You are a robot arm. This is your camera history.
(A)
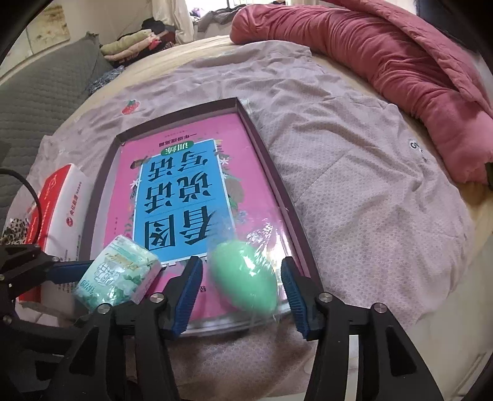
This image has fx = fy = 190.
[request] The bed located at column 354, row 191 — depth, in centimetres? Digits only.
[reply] 17.6
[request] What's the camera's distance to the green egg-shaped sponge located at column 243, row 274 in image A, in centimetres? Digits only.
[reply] 11.3
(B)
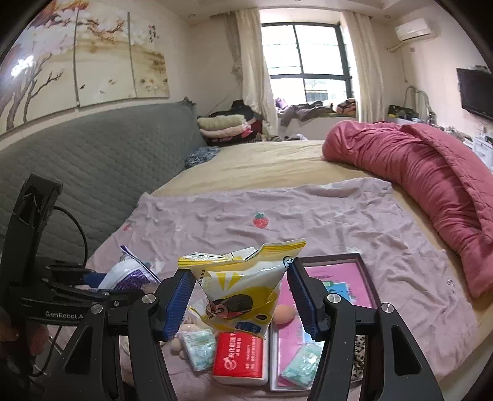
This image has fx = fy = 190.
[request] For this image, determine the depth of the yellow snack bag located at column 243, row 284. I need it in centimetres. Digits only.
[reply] 10.5
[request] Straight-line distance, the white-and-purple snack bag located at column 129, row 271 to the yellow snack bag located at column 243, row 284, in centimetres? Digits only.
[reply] 12.5
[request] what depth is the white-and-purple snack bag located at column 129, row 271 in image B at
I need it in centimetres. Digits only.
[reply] 15.6
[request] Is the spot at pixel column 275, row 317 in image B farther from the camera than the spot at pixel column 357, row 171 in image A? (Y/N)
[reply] Y
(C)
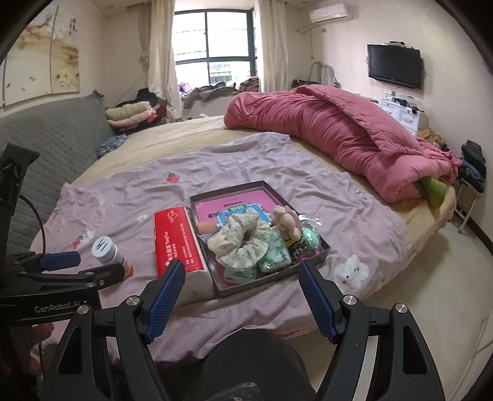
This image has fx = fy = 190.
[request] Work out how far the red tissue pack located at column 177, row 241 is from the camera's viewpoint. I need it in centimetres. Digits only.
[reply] 30.2
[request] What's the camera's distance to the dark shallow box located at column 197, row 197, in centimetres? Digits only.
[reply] 51.4
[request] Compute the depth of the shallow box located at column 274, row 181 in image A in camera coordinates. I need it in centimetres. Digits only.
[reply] 18.7
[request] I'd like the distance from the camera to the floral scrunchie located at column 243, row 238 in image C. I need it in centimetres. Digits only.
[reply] 32.3
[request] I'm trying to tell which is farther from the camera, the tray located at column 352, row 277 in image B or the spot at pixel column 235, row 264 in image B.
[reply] tray located at column 352, row 277 in image B
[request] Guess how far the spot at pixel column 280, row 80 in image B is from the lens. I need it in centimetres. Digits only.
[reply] 294.0
